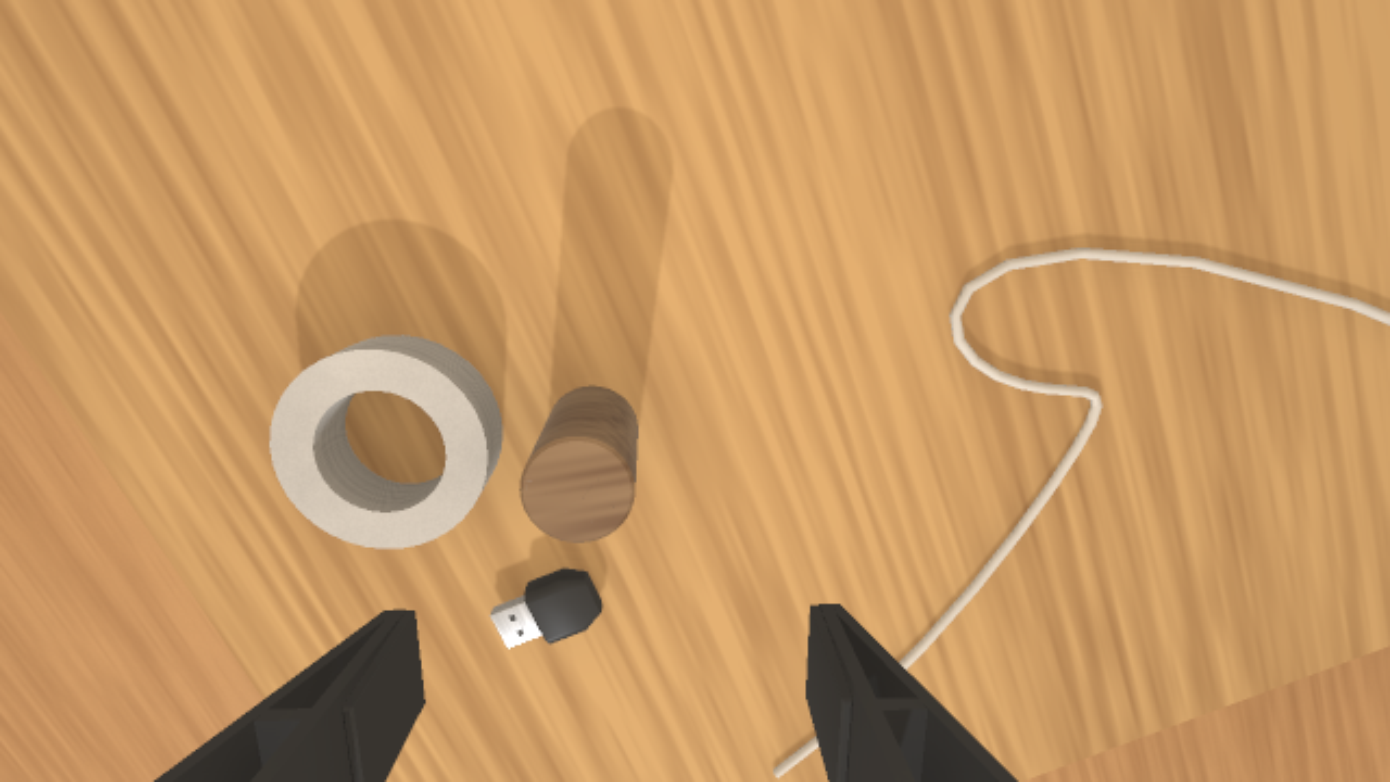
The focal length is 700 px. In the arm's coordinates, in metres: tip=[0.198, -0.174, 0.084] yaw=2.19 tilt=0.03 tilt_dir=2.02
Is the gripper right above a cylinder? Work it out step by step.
Cylinder: at (583, 468)
Going straight down, the gripper lands at: (629, 467)
Gap right in the image ≈ -0.009 m
Gap up in the image ≈ 0.017 m
Image right, in the arm's axes = (cos(yaw), sin(yaw)) = (cos(2.19), sin(2.19)) = (-0.580, 0.814)
Image up, in the arm's axes = (-sin(yaw), cos(yaw)) = (-0.814, -0.580)
Move = gap right × image right + gap up × image up = -0.009 × (-0.580, 0.814) + 0.017 × (-0.814, -0.580) = (-0.009, -0.017) m
Goal = tip + move = (0.198, -0.174) + (-0.009, -0.017) = (0.189, -0.191) m
Length of the move = √((-0.009)² + (-0.017)²) = 0.019 m
Lined up (within 0.02 m)? 0.019 < 0.02, so yes
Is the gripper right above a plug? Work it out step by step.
Plug: at (550, 609)
Going straight down, the gripper lands at: (629, 467)
Gap right in the image ≈ -0.022 m
Gap up in the image ≈ -0.038 m
Image right, in the arm's axes = (cos(yaw), sin(yaw)) = (cos(2.19), sin(2.19)) = (-0.580, 0.814)
Image up, in the arm's axes = (-sin(yaw), cos(yaw)) = (-0.814, -0.580)
Move = gap right × image right + gap up × image up = -0.022 × (-0.580, 0.814) + (-0.038) × (-0.814, -0.580) = (0.044, 0.004) m
Goal = tip + move = (0.198, -0.174) + (0.044, 0.004) = (0.242, -0.170) m
Length of the move = √(0.044² + 0.004²) = 0.044 m
Lined up (within 0.02 m)? 0.044 ≥ 0.02, so no
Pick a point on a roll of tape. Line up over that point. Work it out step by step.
Roll of tape: at (346, 481)
Going straight down, the gripper lands at: (629, 467)
Gap right in the image ≈ -0.073 m
Gap up in the image ≈ 0.003 m
Image right, in the arm's axes = (cos(yaw), sin(yaw)) = (cos(2.19), sin(2.19)) = (-0.580, 0.814)
Image up, in the arm's axes = (-sin(yaw), cos(yaw)) = (-0.814, -0.580)
Move = gap right × image right + gap up × image up = -0.073 × (-0.580, 0.814) + 0.003 × (-0.814, -0.580) = (0.040, -0.061) m
Goal = tip + move = (0.198, -0.174) + (0.040, -0.061) = (0.238, -0.235) m
Length of the move = √(0.040² + (-0.061)²) = 0.073 m
Lined up already (within 0.02 m)? 0.073 ≥ 0.02, so no
